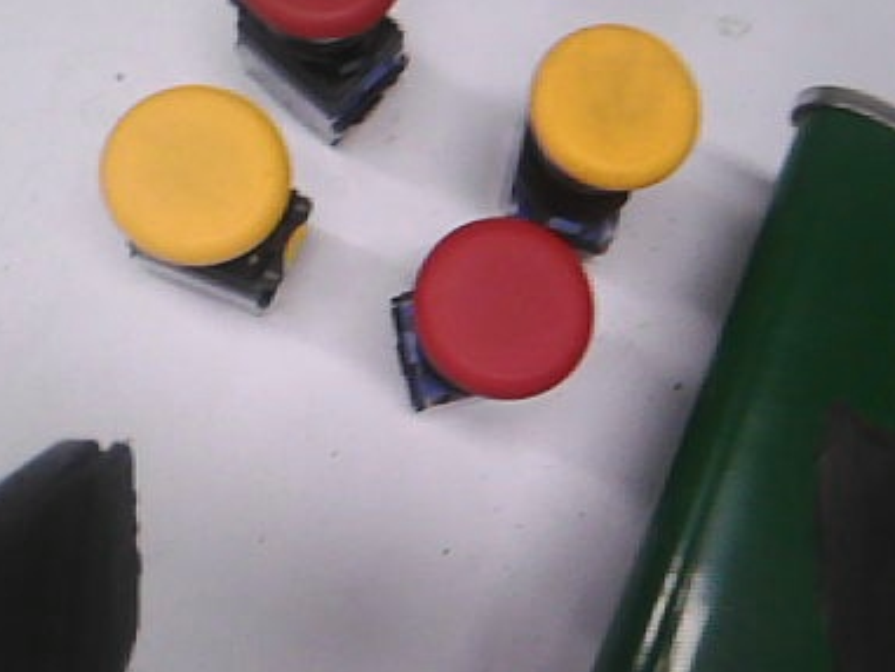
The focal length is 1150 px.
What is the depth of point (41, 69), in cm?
31.2
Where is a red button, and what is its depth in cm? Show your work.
Location: (503, 306)
Edge pixels: (503, 219), (503, 398)
Apparent size = 398 - 219 = 179 px
Physical size ~ 3.7 cm
Distance = focal length * physical size / apparent size = 1150 * 3.7 / 179 = 23.8 cm
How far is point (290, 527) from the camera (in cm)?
29.2
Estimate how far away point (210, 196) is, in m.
0.235
